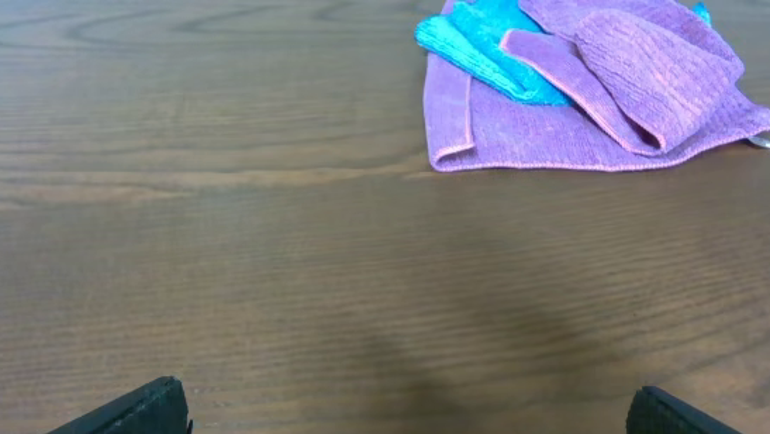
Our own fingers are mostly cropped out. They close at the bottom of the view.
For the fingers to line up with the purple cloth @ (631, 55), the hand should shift 6.3in to the right.
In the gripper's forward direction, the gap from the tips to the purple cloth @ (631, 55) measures 11.1in.
